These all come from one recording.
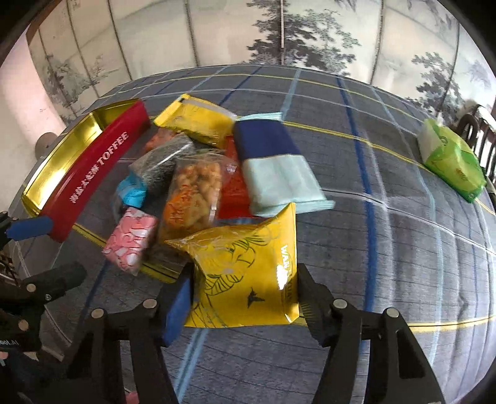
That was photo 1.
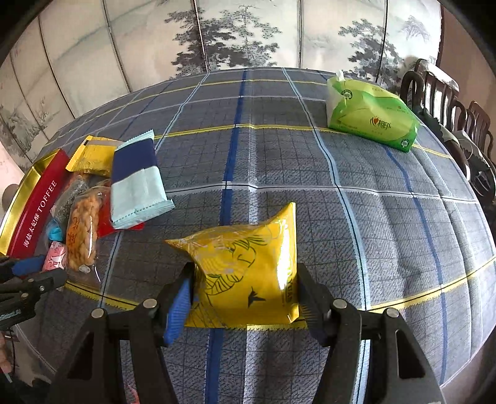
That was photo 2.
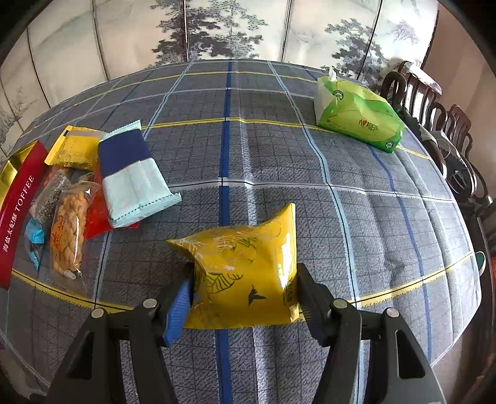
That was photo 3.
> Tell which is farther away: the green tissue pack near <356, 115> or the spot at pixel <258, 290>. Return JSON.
{"result": "green tissue pack near <356, 115>"}
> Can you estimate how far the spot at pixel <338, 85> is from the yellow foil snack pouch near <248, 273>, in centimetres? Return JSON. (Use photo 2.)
{"result_cm": 25.6}
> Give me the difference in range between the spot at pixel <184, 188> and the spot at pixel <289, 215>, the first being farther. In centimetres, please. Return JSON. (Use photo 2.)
{"result_cm": 6.8}
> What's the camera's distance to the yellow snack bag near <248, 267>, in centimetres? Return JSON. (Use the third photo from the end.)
{"result_cm": 9.3}
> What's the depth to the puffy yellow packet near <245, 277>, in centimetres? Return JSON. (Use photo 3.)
{"result_cm": 9.2}
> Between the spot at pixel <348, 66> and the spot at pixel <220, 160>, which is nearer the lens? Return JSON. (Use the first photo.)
{"result": "spot at pixel <220, 160>"}
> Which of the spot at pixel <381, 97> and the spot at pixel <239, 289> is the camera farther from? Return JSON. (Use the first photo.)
{"result": "spot at pixel <381, 97>"}
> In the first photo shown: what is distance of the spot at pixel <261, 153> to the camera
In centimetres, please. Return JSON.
{"result_cm": 15.1}
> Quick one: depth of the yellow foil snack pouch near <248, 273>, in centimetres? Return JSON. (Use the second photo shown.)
{"result_cm": 9.3}
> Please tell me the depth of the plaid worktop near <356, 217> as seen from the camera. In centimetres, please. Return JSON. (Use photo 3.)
{"result_cm": 15.7}
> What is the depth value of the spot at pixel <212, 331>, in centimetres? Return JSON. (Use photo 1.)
{"result_cm": 10.8}
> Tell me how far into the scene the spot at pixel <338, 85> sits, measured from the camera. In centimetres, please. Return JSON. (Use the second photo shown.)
{"result_cm": 18.9}
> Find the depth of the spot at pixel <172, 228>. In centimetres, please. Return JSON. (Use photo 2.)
{"result_cm": 15.2}
